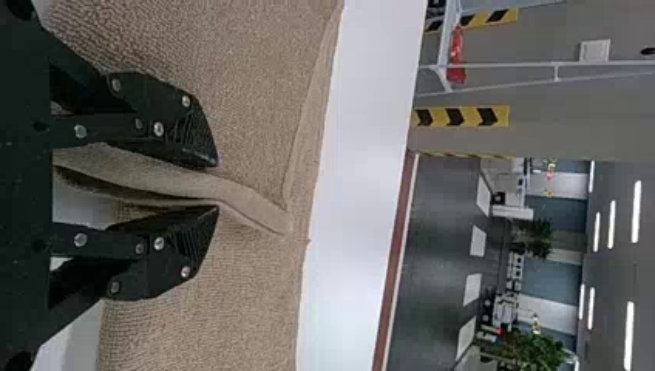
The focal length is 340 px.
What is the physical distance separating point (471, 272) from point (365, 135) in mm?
6761

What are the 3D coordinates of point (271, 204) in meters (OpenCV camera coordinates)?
(-0.045, 0.015, 0.246)

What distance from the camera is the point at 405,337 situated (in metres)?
3.379

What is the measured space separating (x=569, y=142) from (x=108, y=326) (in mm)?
2481

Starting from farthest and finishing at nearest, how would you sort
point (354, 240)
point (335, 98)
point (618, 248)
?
1. point (618, 248)
2. point (354, 240)
3. point (335, 98)

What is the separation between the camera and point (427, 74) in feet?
6.986

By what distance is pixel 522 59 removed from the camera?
1907 millimetres

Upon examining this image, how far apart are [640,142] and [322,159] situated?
2348 millimetres

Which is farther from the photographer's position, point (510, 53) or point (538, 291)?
point (538, 291)

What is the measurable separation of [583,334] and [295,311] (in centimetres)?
1240.4

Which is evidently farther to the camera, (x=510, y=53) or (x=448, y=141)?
(x=448, y=141)

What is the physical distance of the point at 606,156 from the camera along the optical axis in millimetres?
2157

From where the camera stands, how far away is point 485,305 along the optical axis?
26.749 ft

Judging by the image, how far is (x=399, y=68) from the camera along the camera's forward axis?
0.458 metres

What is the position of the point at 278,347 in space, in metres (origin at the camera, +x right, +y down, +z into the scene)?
(-0.045, 0.136, 0.279)

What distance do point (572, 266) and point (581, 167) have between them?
3323 millimetres

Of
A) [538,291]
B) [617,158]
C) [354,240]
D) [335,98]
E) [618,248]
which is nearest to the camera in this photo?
[335,98]

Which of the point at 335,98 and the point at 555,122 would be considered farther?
the point at 555,122

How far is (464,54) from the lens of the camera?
2.090 m

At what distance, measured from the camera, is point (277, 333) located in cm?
27.5

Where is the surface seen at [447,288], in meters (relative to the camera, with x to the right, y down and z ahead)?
(1.625, 1.476, 4.738)

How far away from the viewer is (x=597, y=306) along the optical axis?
905.1 cm

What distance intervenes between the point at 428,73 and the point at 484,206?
18.421ft
